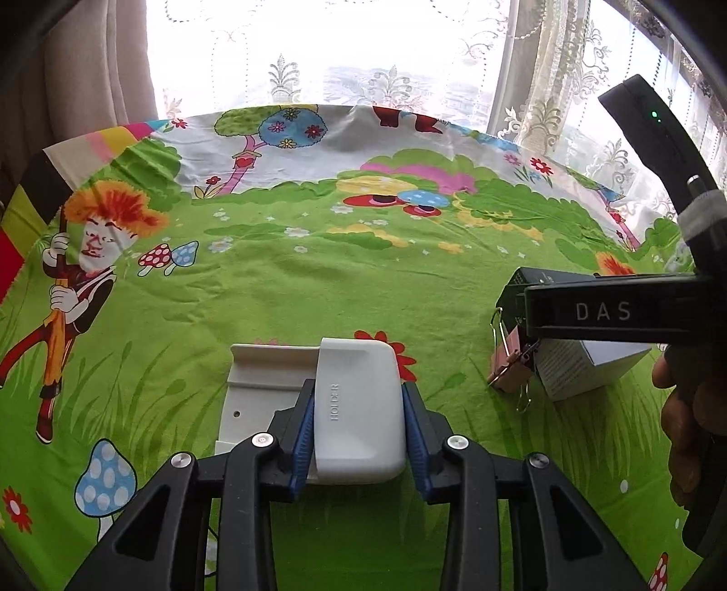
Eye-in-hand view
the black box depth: 14.3 cm.
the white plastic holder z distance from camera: 10.0 cm.
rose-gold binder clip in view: Yes.
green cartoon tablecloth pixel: (318, 282)
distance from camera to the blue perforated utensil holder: No blue perforated utensil holder in this image.
